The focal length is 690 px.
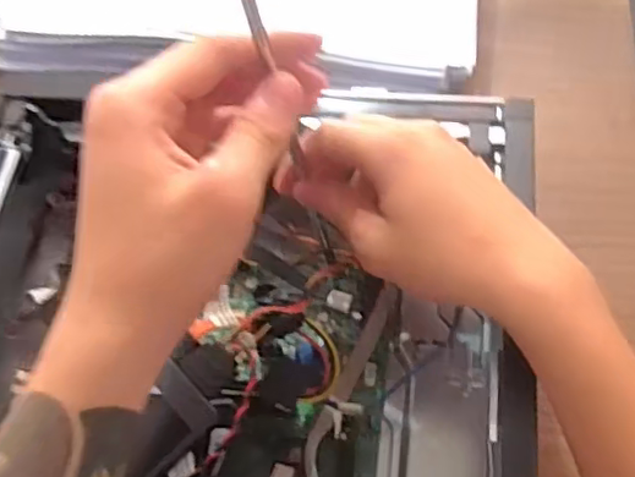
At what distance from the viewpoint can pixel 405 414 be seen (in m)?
0.38

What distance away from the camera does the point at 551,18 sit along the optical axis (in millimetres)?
520

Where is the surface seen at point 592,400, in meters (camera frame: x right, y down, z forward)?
(0.112, 0.065, 0.257)

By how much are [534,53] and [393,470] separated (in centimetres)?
32.2

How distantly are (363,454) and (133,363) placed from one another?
0.531 ft

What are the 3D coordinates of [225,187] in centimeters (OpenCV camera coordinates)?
(-2.8, -1.6, 24.4)

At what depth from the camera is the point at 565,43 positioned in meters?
0.51

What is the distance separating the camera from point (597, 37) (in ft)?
1.67

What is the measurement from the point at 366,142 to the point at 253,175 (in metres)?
0.07

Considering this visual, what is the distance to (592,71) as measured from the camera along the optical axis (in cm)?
49.1

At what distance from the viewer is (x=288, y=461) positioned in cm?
37.4

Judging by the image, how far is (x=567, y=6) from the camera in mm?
525

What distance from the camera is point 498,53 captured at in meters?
0.51

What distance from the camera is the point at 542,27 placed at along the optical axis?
51.7 centimetres

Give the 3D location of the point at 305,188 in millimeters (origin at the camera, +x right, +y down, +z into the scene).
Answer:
(-2, -23, 341)
